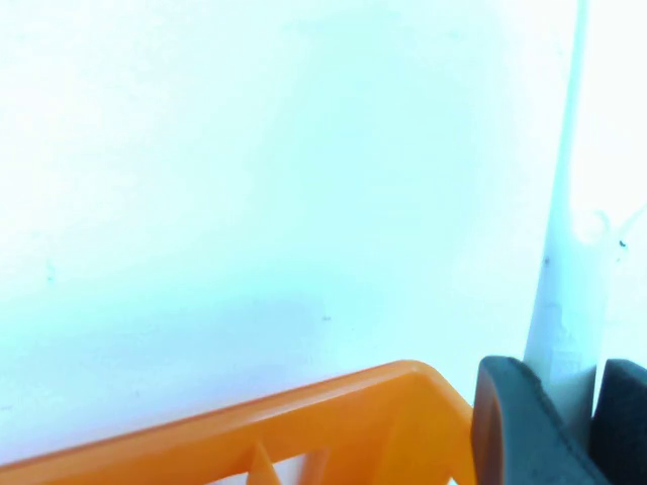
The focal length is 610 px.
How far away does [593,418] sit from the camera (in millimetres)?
111

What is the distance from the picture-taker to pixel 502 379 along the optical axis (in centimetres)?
10.0

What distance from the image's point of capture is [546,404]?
9.2 cm

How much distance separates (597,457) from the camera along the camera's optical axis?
4.27 inches

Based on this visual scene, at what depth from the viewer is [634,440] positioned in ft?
0.318

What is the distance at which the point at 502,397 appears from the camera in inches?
3.70

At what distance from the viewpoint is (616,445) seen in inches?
4.02

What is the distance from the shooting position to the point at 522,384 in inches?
3.85

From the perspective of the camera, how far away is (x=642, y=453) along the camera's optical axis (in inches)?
3.73

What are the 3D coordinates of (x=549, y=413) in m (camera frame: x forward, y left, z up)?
(0.089, -0.033, -0.024)
